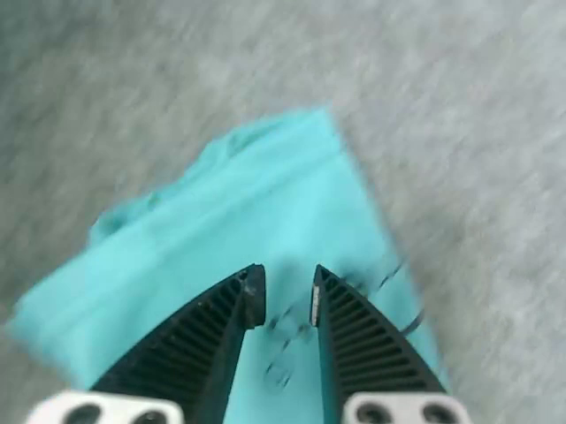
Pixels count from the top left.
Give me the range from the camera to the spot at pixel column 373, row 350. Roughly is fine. Close to 9 cm.
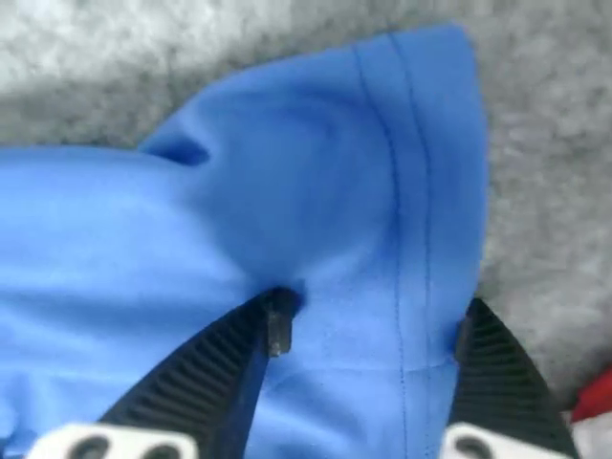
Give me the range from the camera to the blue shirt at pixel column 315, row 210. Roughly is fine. Close to 9 cm.
